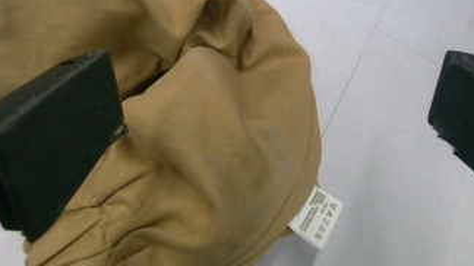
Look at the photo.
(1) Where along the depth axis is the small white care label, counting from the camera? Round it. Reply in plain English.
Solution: Somewhere near 6in.
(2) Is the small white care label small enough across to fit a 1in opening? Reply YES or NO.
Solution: YES
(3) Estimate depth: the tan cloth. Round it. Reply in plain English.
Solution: 5in, roughly.
